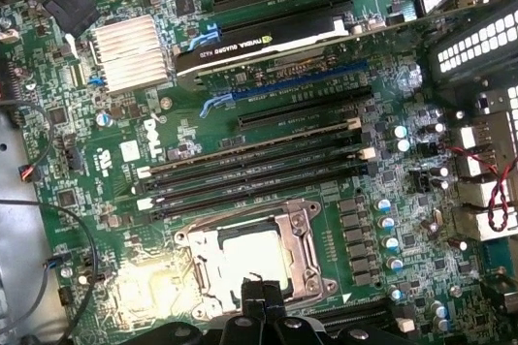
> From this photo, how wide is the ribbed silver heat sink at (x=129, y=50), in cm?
4.2 centimetres
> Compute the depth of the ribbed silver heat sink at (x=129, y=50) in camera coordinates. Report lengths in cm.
25.5 centimetres
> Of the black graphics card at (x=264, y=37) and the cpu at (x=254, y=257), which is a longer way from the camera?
the cpu
